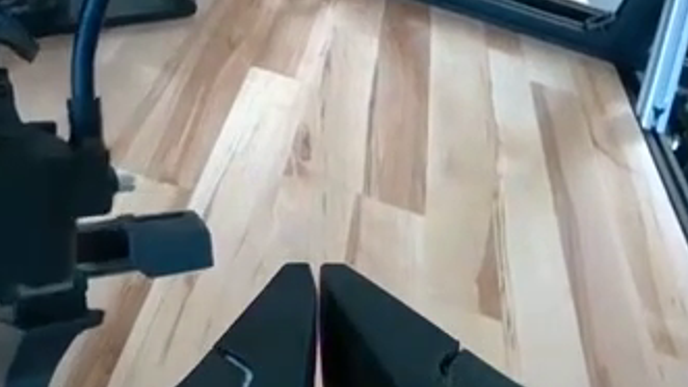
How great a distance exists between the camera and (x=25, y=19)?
1.362 ft

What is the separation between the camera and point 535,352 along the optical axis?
0.362m

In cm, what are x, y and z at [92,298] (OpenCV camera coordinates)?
(-11.5, 4.8, 29.6)

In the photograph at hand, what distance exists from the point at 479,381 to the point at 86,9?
0.172 m

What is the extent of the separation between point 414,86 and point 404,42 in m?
0.067

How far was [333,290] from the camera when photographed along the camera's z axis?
93mm

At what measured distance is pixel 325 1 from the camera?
23.37 inches

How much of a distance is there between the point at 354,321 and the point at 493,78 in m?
0.522

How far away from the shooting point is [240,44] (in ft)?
1.631

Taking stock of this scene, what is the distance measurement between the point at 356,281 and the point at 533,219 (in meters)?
0.370

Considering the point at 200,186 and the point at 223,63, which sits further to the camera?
the point at 223,63

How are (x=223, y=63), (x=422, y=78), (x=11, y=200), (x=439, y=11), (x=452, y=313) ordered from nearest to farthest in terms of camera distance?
(x=11, y=200)
(x=452, y=313)
(x=223, y=63)
(x=422, y=78)
(x=439, y=11)

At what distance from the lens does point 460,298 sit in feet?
1.227

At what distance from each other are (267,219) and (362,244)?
0.055 m

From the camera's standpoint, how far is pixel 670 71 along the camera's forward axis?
0.602 m

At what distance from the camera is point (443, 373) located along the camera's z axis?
70 mm

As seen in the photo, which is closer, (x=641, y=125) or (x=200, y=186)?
(x=200, y=186)

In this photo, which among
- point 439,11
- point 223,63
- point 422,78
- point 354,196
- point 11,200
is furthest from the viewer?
point 439,11

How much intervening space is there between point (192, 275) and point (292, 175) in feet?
0.342

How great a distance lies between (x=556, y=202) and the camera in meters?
0.469

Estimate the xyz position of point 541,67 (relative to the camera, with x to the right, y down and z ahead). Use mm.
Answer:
(173, -112, 620)

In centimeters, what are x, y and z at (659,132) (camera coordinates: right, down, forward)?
(26.1, -5.2, 59.2)

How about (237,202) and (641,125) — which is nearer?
(237,202)
